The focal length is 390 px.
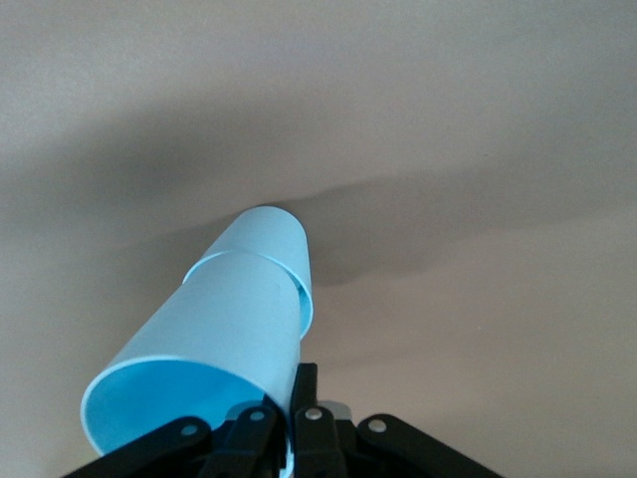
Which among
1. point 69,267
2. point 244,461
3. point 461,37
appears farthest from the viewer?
point 69,267

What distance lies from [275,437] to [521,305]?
0.255m

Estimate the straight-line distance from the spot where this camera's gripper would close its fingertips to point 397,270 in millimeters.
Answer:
153

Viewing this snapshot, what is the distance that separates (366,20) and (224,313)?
0.178 metres

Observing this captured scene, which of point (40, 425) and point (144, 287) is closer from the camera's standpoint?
point (144, 287)

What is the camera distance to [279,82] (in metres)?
0.233

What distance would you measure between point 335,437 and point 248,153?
19.5cm

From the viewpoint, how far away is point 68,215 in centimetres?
28.5

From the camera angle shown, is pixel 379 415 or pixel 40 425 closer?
pixel 379 415

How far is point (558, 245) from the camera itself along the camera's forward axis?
0.911 feet

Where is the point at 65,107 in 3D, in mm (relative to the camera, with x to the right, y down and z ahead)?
(-165, -86, 246)

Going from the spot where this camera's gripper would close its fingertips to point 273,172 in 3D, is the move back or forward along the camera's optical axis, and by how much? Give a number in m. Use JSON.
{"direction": "forward", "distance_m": 0.098}

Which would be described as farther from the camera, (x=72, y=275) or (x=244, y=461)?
(x=72, y=275)

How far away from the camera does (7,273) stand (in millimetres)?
312

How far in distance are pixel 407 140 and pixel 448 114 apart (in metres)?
0.029

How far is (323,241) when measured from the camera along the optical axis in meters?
0.286

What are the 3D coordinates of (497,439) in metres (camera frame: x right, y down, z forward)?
(0.179, 0.202, 0.388)

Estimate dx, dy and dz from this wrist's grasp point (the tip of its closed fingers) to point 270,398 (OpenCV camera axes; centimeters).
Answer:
(-0.6, -0.8, -3.9)

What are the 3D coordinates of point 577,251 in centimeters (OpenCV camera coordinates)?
(18.8, 0.8, 27.9)

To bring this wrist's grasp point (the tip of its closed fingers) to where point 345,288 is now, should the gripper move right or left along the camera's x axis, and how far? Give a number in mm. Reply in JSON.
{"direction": "right", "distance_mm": 30}

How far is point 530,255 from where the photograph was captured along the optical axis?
0.282 metres

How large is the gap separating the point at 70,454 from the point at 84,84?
0.411 m

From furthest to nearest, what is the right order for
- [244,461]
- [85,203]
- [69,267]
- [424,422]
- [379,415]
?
[424,422], [69,267], [85,203], [379,415], [244,461]

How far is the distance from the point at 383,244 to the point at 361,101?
10.3cm

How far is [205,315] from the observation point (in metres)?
0.138

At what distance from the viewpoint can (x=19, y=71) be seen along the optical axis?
0.237 m

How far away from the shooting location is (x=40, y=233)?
29.3 cm
